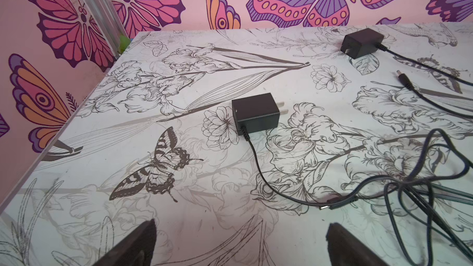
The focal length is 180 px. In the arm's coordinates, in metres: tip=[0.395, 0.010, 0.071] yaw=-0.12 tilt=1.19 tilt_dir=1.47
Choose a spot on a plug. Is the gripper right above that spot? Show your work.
Plug: at (362, 43)
Where the gripper would land: (241, 254)
Gap right in the image ≈ 0.196 m
Gap up in the image ≈ 0.253 m
Image right, in the arm's axes = (cos(yaw), sin(yaw)) = (cos(-0.12), sin(-0.12)) = (0.993, -0.120)
Image up, in the arm's axes = (-sin(yaw), cos(yaw)) = (0.120, 0.993)
Move = gap right * image right + gap up * image up = 0.196 * (0.993, -0.120) + 0.253 * (0.120, 0.993) = (0.225, 0.228) m
Goal = tip + move = (0.395, 0.010) + (0.225, 0.228) = (0.620, 0.238) m
Distance to move = sqrt(0.225^2 + 0.228^2) = 0.320 m
Lined up (within 0.02 m)? 0.320 >= 0.02, so no
